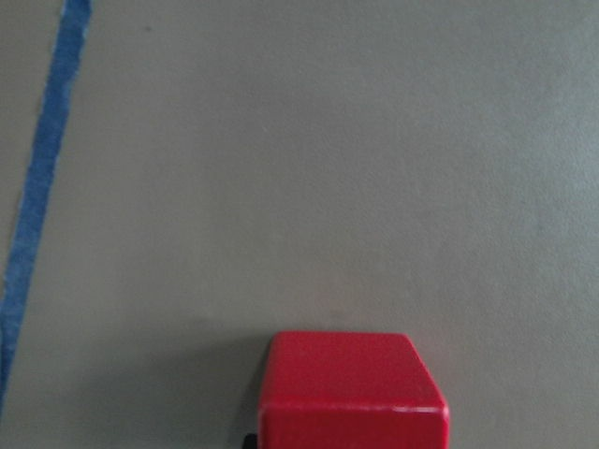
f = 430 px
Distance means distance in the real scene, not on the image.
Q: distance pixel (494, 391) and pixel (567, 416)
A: 3.1 centimeters
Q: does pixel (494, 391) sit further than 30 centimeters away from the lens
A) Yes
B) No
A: B) No
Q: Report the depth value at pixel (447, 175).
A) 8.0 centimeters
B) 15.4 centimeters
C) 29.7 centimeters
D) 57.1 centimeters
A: B) 15.4 centimeters
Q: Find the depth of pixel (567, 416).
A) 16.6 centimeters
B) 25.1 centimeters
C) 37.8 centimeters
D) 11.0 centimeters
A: A) 16.6 centimeters
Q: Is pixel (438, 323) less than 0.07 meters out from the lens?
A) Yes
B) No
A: B) No
